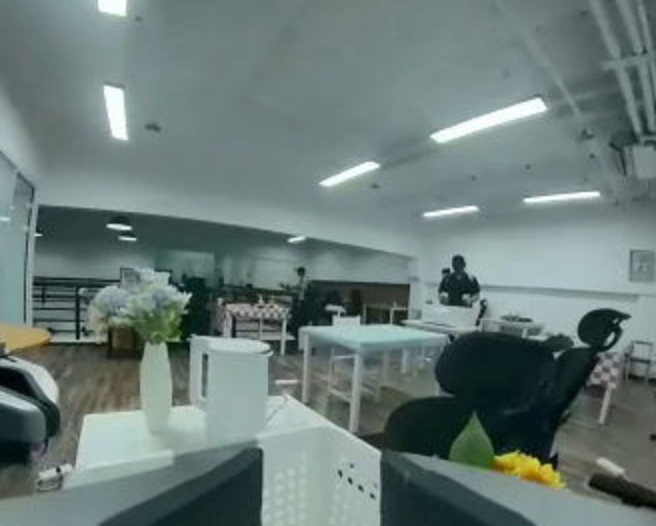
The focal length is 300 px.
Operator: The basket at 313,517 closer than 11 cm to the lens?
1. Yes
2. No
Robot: 2
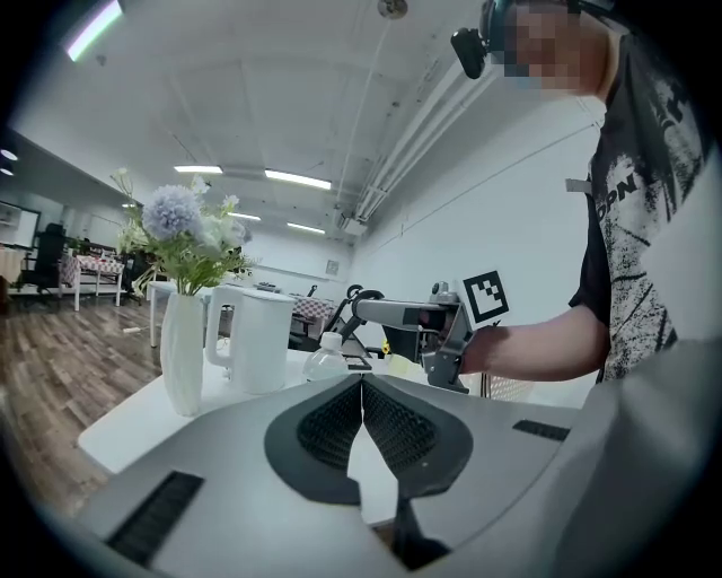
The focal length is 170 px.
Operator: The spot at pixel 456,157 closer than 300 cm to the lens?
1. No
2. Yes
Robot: 2
